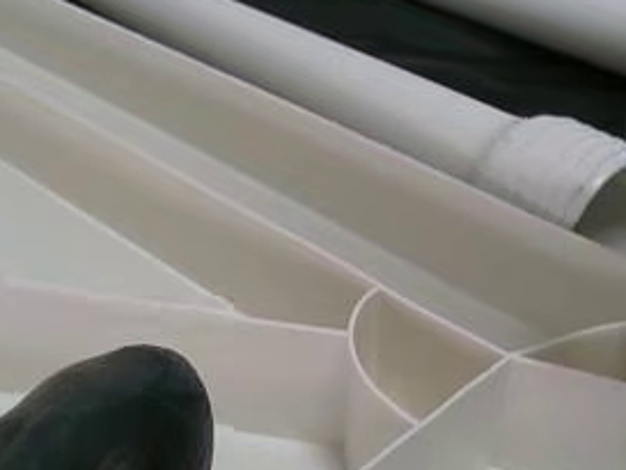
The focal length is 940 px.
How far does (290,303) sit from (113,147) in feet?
0.224

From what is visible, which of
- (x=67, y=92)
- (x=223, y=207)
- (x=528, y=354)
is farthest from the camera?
(x=67, y=92)

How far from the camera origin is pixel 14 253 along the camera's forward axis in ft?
0.793

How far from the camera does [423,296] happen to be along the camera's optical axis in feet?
0.731

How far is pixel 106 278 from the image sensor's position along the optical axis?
23.1 cm

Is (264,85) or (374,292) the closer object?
(374,292)

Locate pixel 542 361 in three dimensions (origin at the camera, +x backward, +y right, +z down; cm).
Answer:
(-16.2, 4.1, 2.2)

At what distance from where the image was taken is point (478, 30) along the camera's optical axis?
41.4 centimetres

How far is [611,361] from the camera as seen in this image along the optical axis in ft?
0.543

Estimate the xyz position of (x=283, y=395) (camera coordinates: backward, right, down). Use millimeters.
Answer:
(-175, -5, 30)

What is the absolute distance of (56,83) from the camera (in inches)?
12.57

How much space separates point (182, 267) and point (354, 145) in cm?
5.2

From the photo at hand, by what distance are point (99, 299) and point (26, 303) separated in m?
0.014

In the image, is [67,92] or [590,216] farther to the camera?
[67,92]

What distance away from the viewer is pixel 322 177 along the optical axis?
0.246 meters

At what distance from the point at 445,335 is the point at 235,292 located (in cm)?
6.5

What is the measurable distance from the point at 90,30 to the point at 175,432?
0.234m

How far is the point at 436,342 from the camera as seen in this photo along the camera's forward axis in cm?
17.1

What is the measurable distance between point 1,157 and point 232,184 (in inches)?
2.78

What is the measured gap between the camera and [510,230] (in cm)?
20.5

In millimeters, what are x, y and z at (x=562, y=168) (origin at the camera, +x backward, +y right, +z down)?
(-217, 58, -15)

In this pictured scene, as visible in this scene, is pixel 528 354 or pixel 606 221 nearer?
pixel 528 354

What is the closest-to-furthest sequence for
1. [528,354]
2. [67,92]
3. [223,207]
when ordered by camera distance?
[528,354]
[223,207]
[67,92]
